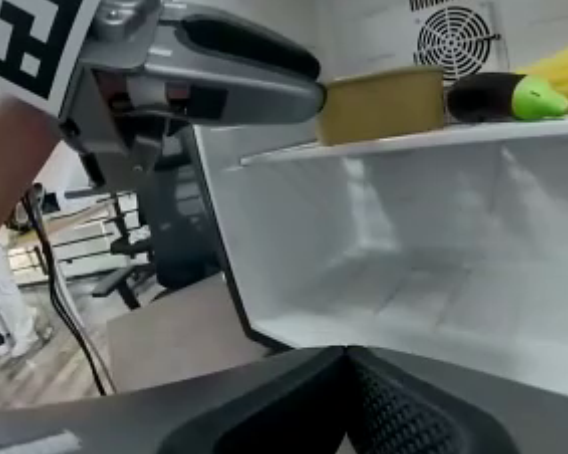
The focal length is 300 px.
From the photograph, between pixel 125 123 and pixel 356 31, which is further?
pixel 356 31

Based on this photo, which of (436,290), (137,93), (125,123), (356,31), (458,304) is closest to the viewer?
(137,93)

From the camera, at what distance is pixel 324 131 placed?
0.220 metres

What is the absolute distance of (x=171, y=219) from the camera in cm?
137.9

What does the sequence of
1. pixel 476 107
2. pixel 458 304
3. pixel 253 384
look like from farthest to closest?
pixel 458 304 → pixel 476 107 → pixel 253 384

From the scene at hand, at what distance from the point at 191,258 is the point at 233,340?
101.8 cm

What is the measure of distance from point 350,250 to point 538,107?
1.100ft

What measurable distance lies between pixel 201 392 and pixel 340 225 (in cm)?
37.0

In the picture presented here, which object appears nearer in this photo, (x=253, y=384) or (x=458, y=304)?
(x=253, y=384)

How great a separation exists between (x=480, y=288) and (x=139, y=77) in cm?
33.7

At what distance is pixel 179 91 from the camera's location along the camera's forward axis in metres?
0.148

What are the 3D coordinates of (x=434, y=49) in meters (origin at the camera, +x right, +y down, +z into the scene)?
(0.163, -0.199, 0.274)

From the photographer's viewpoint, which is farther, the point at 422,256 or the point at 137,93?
the point at 422,256

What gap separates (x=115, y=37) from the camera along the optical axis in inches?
4.95

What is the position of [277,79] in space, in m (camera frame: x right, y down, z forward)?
(-0.006, -0.082, 0.159)

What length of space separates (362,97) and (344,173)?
235 millimetres

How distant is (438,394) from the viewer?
2.57 inches

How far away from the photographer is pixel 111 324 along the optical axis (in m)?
0.556

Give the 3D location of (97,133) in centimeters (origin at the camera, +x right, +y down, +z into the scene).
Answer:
(-10.3, -4.8, 15.4)

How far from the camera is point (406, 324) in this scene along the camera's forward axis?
271 millimetres

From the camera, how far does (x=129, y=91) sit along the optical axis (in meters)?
0.142

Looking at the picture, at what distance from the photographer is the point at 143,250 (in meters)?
2.439

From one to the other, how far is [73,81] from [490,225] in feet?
1.296
